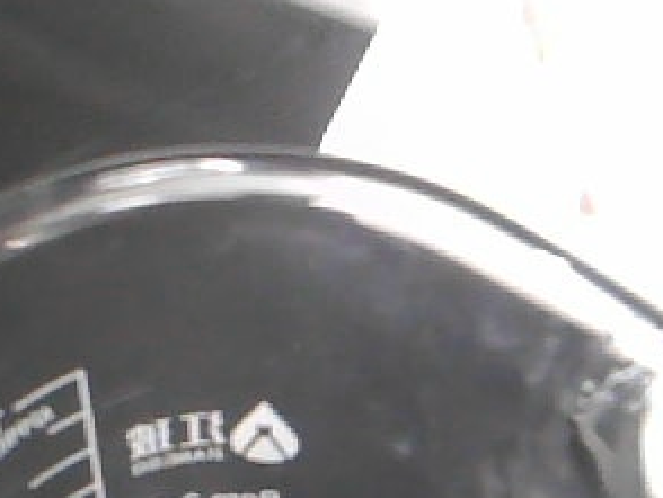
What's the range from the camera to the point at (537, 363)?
10.4 centimeters.
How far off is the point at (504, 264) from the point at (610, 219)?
33.5 centimeters.
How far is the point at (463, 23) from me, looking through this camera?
47.9 centimeters.
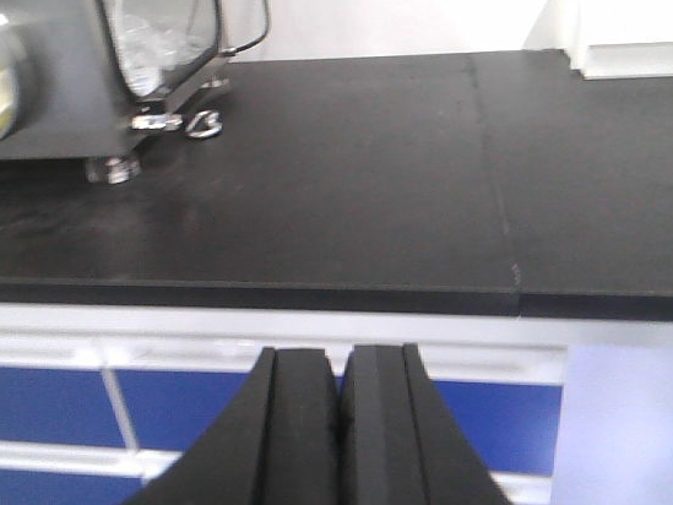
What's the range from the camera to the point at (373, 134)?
72.1 centimeters.
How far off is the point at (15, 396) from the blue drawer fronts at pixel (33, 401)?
1.8 centimeters.
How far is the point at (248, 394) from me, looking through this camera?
10.4 centimeters.
